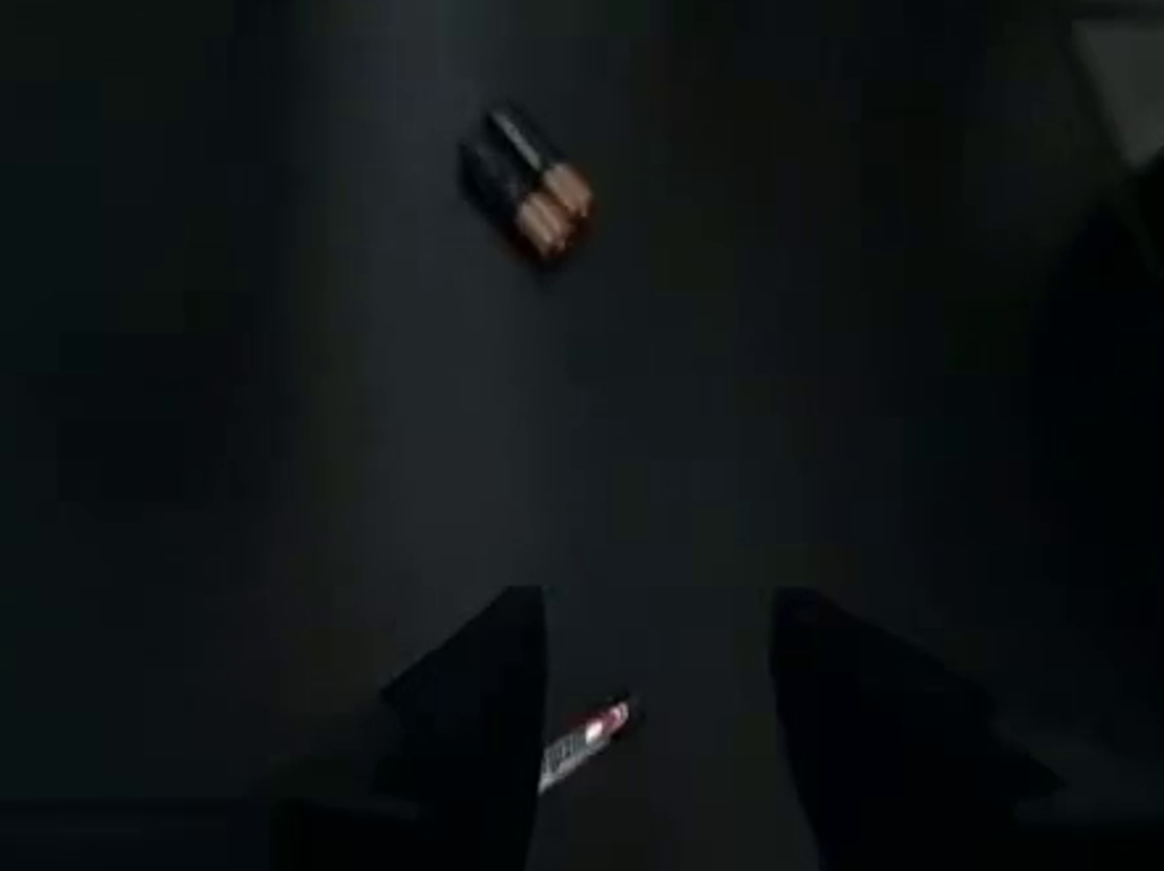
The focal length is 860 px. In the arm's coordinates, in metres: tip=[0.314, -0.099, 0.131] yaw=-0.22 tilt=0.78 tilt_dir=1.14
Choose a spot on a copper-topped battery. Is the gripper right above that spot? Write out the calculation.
Copper-topped battery: pixel (531, 149)
Going straight down, the gripper lands at: (512, 741)
Error right in the image ≈ -0.003 m
Error up in the image ≈ 0.181 m
Image right, in the arm's axes = (cos(yaw), sin(yaw)) = (cos(-0.22), sin(-0.22)) = (0.976, -0.218)
Image up, in the arm's axes = (-sin(yaw), cos(yaw)) = (0.218, 0.976)
Move = error right × image right + error up × image up = -0.003 × (0.976, -0.218) + 0.181 × (0.218, 0.976) = (0.037, 0.177) m
Target = tip + move = (0.314, -0.099) + (0.037, 0.177) = (0.351, 0.078) m
Length of the move = √(0.037² + 0.177²) = 0.181 m
Lined up (within 0.02 m)? 0.181 ≥ 0.02, so no
